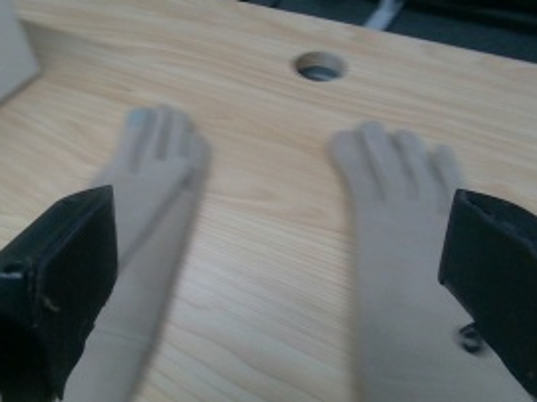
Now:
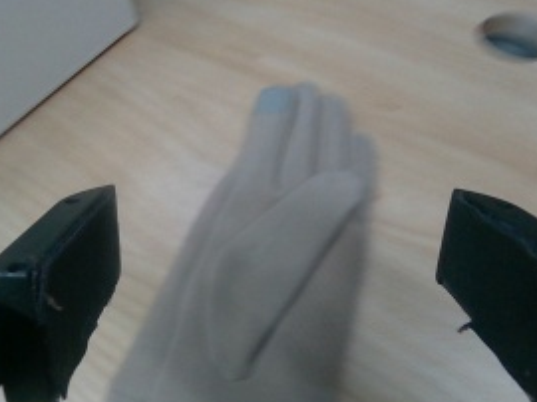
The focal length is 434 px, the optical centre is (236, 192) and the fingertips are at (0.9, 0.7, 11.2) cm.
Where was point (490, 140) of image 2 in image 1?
[291, 134]
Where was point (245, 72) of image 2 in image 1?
[121, 102]
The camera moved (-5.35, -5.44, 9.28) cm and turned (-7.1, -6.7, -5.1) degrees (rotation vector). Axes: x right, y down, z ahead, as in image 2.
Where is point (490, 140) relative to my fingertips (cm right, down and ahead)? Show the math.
Same point in image 1: (291, 134)
Lens distortion: small
With the camera's turn undone = (291, 134) rotated by (7.1, 6.7, 5.1) degrees = (353, 84)
Parallax in x = 353 - 490 = -137 px
Pixels from centre = 353 - 236 = 117 px
Depth = (focal length * move right - pixels from centre * move ahead) / parallax = (434 * (-5.35) - 117 * 9.28) / (-137) = (-2321.9 - 1085.76) / (-137) = -3407.66 / (-137) = 24.9 cm
Right of the camera = (x - centre x) * depth / focal length = (490 - 236) * 24.9 / 434 = 14.6 cm
Down from the camera = (y - centre y) * depth / focal length = (140 - 192) * 24.9 / 434 = -3.0 cm
From the fingertips = (right, down, depth) - fingertips = (14.6, -3.0, 24.9) - (0.9, 0.7, 11.2) = (13.7, -3.7, 13.7) cm
Between the fingers? no
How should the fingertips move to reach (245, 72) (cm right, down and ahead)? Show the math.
Same point in image 1: (121, 102)
Lens distortion: small
With the camera's turn undone = (121, 102) rotated by (7.1, 6.7, 5.1) degrees = (182, 39)
Parallax in x = 182 - 245 = -63 px
Pixels from centre = 182 - 236 = -54 px
Depth = (focal length * move right - pixels from centre * move ahead) / parallax = (434 * (-5.35) - (-54) * 9.28) / (-63) = (-2321.9 - (-501.12)) / (-63) = -1820.78 / (-63) = 28.9 cm
Right of the camera = (x - centre x) * depth / focal length = (245 - 236) * 28.9 / 434 = 0.6 cm
Down from the camera = (y - centre y) * depth / focal length = (72 - 192) * 28.9 / 434 = -8.0 cm
From the fingertips = (right, down, depth) - fingertips = (0.6, -8.0, 28.9) - (0.9, 0.7, 11.2) = (-0.3, -8.7, 17.7) cm
Between the fingers? no
